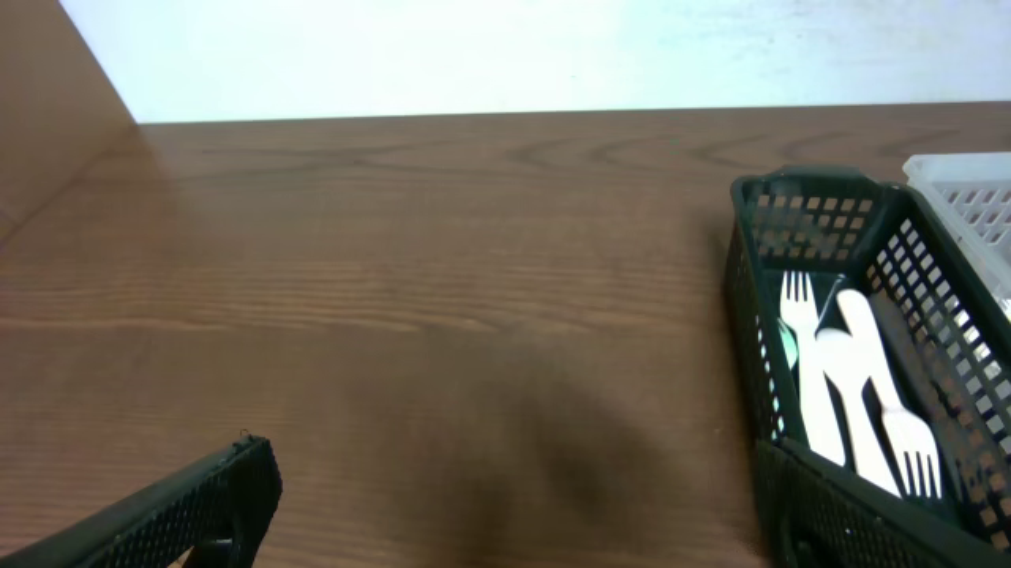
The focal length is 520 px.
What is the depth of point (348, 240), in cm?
48.7
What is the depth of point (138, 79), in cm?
64.0
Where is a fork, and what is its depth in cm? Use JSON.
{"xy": [910, 436], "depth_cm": 31.4}
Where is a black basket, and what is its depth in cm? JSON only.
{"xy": [838, 226], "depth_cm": 38.9}
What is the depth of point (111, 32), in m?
0.600
